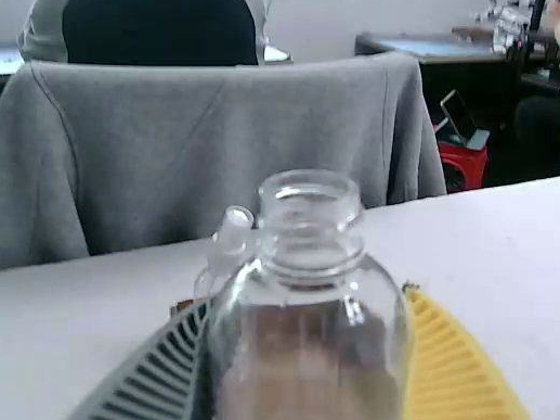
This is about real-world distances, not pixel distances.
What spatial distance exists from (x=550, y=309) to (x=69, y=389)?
437 millimetres

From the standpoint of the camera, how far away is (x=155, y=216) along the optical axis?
601mm

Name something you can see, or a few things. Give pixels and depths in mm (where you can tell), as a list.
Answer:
- bottle [310, 315]
- grey jacket [197, 152]: 564 mm

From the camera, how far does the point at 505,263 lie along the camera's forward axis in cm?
54.3

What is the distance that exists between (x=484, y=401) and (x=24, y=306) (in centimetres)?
49.8

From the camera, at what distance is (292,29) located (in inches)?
98.51

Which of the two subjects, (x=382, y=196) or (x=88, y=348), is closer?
(x=88, y=348)

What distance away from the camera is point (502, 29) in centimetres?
199.5

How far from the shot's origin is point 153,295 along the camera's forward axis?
497mm

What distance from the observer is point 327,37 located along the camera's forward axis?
101.39 inches

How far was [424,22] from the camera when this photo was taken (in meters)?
2.67

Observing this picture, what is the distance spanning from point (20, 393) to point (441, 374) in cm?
39.7

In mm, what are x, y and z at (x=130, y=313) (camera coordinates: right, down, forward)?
(-143, 98, 475)

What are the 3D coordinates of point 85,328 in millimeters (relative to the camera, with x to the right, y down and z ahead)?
(-179, 108, 460)

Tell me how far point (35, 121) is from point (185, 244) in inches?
8.01

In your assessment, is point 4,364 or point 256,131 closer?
point 4,364

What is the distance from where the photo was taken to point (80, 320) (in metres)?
0.47

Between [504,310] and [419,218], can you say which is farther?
[419,218]
